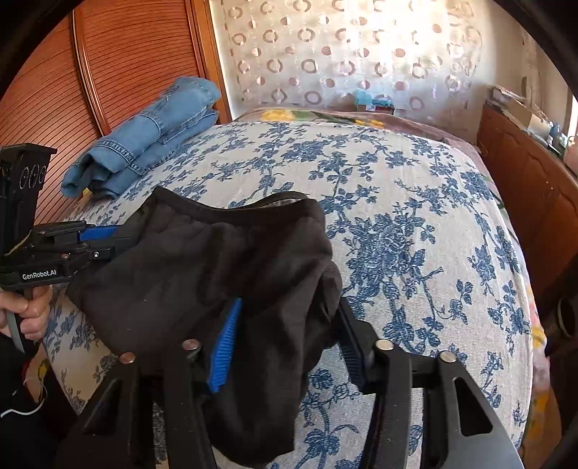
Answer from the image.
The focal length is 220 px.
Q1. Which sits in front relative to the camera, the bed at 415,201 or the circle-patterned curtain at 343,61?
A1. the bed

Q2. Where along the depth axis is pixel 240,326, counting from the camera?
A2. 0.107 metres

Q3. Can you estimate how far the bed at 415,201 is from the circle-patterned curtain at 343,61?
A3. 1.937 metres

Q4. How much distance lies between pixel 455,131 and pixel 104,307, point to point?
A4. 2.288 metres

